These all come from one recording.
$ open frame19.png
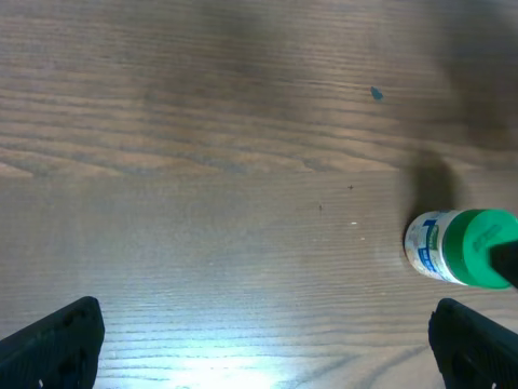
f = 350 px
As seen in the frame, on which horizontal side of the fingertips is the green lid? Right.
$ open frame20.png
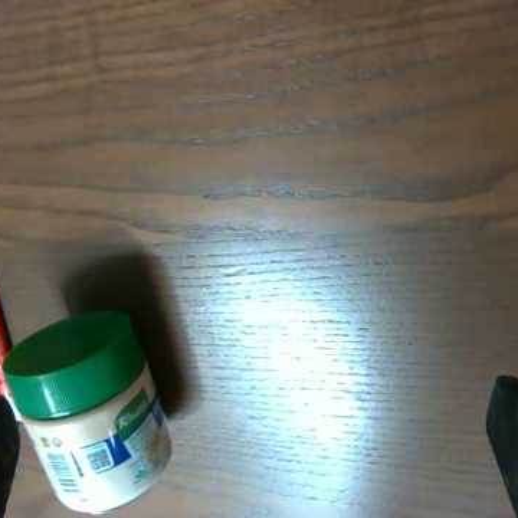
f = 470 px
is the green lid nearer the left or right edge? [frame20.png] Left.
